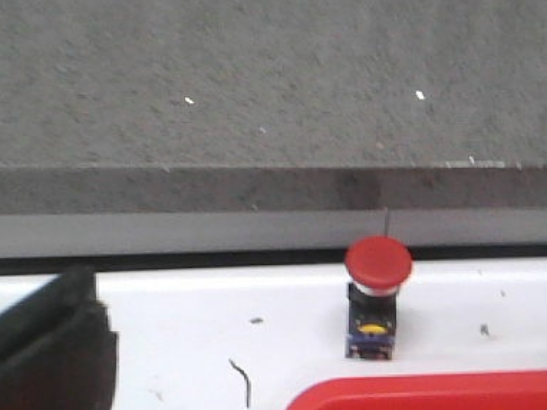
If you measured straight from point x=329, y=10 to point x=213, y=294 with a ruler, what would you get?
10.4 inches
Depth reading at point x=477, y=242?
19.8 inches
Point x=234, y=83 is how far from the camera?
19.8 inches
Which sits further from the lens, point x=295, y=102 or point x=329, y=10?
point x=329, y=10
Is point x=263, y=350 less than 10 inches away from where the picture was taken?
nope
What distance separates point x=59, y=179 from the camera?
17.4 inches
